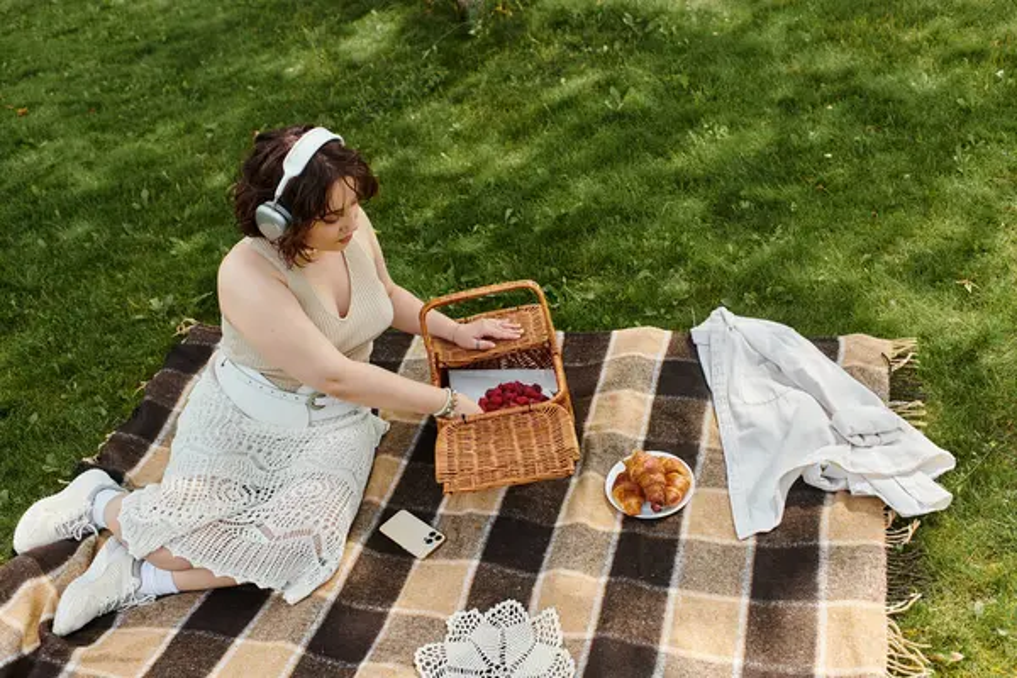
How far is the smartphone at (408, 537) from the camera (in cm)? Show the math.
Opposite edges: (388, 518), (435, 550)
True size across the line of sight ≈ 23.5 cm
Size in pixels = √((435 − 388)² + (550 − 518)²) = 57 px
Focal length ≈ 940 px
Depth = focal length × true size / size in pixels = 940 × 23.5 / 57 = 387.5 cm
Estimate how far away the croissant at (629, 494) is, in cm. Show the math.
Opposite edges: (613, 481), (641, 512)
True size across the line of sight ≈ 16.8 cm
Size in pixels = √((641 − 613)² + (512 − 481)²) = 42 px
Depth = focal length × true size / size in pixels = 940 × 16.8 / 42 = 376.0 cm
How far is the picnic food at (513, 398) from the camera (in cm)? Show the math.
Opposite edges: (477, 401), (542, 389)
True size across the line of sight ≈ 28.3 cm
Size in pixels = √((542 − 477)² + (401 − 389)²) = 66 px
Depth = focal length × true size / size in pixels = 940 × 28.3 / 66 = 403.1 cm
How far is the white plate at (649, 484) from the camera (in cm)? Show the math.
Opposite edges: (604, 486), (694, 485)
True size across the line of sight ≈ 36.6 cm
Size in pixels = √((694 − 604)² + (486 − 485)²) = 90 px
Depth = focal length × true size / size in pixels = 940 × 36.6 / 90 = 382.3 cm
